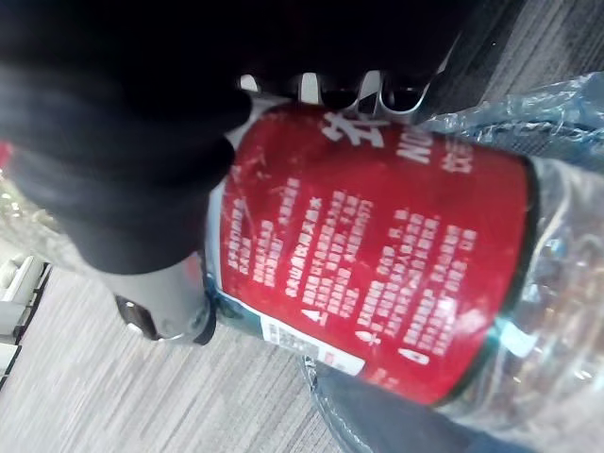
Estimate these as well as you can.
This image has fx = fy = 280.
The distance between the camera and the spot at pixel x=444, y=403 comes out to 7.6 centimeters.
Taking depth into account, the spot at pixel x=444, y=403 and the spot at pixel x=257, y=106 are 9.3 centimeters apart.
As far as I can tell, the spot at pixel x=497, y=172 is 7.1 centimeters from the camera.
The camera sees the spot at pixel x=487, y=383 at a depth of 6.9 centimeters.
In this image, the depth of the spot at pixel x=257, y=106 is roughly 7.5 centimeters.
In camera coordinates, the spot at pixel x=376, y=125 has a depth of 7.7 centimeters.
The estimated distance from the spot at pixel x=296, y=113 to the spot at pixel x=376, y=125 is 2.2 centimeters.
